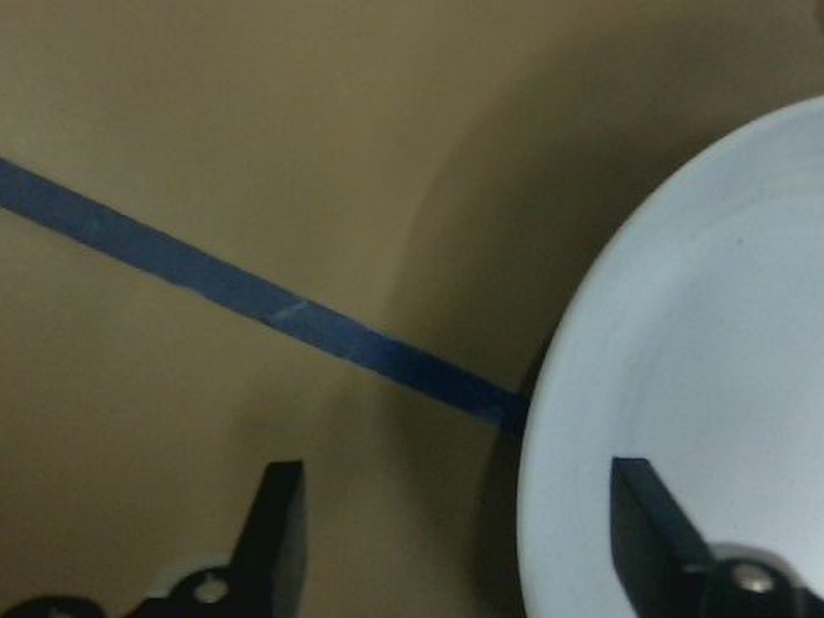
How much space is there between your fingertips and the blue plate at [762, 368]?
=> roughly 11 cm
